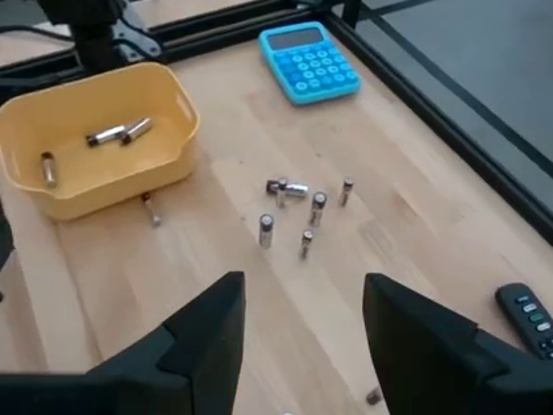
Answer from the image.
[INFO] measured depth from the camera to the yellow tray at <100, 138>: 52 cm
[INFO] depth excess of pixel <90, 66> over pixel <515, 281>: 11 cm
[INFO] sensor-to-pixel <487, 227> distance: 49 cm
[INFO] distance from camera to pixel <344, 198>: 49 cm
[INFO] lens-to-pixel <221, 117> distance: 57 cm
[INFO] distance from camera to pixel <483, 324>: 42 cm
